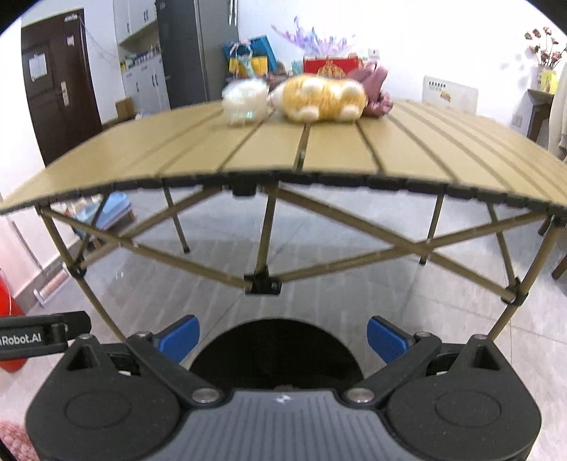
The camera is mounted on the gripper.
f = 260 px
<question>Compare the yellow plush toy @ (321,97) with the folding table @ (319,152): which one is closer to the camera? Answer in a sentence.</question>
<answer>From the camera's viewpoint, the closer of the yellow plush toy @ (321,97) and the folding table @ (319,152) is the folding table.</answer>
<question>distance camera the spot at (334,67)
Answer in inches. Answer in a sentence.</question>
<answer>The z-distance from the camera to the spot at (334,67) is 52.6 in.</answer>
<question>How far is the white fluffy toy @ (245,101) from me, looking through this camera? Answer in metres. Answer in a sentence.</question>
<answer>The white fluffy toy @ (245,101) appears at a camera distance of 0.272 m.</answer>
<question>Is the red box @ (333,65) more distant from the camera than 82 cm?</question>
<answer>yes</answer>
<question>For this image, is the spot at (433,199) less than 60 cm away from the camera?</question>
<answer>no</answer>
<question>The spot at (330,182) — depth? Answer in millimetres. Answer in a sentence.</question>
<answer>Relative to the camera, the spot at (330,182) sits at a depth of 171 mm.</answer>
